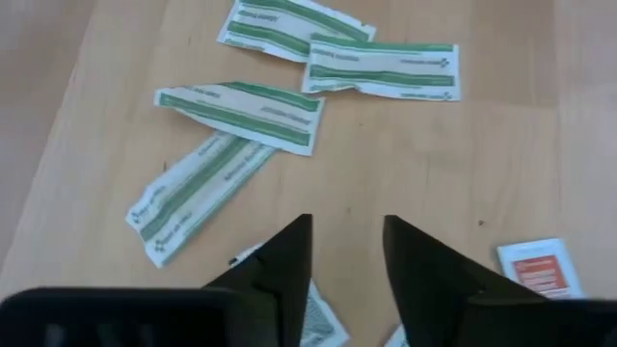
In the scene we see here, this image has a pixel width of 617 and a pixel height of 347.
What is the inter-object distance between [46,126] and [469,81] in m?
0.240

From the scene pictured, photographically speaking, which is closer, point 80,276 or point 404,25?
point 80,276

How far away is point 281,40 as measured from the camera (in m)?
0.180

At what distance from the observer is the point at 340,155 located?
165mm

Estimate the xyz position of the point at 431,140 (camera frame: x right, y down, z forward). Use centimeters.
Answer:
(6.4, -1.9, 16.5)

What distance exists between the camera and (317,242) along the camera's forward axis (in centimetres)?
15.5

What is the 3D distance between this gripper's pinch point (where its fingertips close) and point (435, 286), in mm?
46

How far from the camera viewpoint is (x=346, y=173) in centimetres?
16.3

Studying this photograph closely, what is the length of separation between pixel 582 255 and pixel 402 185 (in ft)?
0.297

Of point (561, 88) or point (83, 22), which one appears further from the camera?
point (83, 22)

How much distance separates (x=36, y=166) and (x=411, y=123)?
20.7 cm

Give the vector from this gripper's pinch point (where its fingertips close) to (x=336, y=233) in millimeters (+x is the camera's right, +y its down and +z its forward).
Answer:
(3, 10, 46)

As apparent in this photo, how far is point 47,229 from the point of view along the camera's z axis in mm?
162

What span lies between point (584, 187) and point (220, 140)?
0.189m

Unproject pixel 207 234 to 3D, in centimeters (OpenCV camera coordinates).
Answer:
(-5.2, 3.0, 15.8)

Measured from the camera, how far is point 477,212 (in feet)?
0.509

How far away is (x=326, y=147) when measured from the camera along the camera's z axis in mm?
167

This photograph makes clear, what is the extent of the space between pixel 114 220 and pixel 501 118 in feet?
0.696

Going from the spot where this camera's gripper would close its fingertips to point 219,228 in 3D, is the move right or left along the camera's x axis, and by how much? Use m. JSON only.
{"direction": "left", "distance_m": 0.057}

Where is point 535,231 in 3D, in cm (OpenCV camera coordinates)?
(11.0, 2.7, 15.2)

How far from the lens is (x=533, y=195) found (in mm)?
156

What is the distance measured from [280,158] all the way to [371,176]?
49 millimetres

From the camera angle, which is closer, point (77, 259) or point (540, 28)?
point (77, 259)

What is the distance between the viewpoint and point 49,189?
168mm

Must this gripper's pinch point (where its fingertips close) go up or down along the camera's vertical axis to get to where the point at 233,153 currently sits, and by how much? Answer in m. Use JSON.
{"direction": "up", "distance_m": 0.031}
